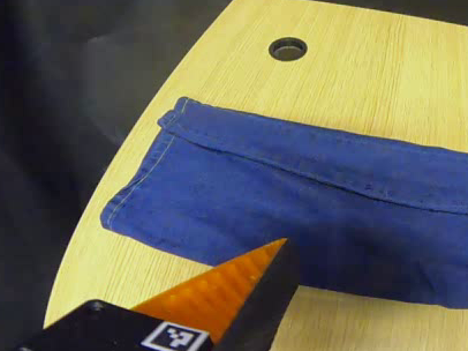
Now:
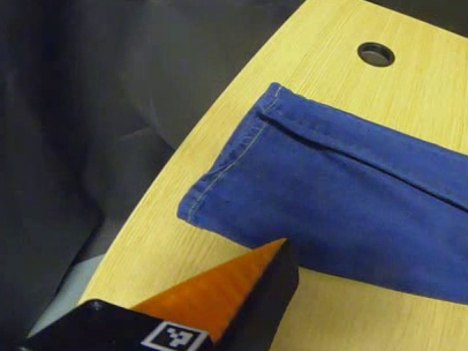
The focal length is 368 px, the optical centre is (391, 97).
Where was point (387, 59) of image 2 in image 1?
[300, 51]
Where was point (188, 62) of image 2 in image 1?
[141, 87]
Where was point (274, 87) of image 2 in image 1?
[182, 101]
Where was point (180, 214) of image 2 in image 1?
[104, 225]
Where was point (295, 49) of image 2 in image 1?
[209, 58]
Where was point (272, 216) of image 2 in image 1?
[177, 220]
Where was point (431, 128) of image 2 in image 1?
[341, 115]
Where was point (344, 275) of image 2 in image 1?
hidden
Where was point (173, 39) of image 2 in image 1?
[122, 69]
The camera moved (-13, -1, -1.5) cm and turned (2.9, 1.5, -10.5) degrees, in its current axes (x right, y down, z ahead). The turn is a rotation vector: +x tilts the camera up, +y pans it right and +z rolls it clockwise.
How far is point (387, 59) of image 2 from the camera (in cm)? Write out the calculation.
In image 1: (300, 51)
Lens distortion: too large to triangulate
Estimated depth ~ 54.6 cm
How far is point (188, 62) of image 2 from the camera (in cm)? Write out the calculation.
In image 1: (141, 87)
Lens distortion: too large to triangulate
Estimated depth ~ 66.0 cm
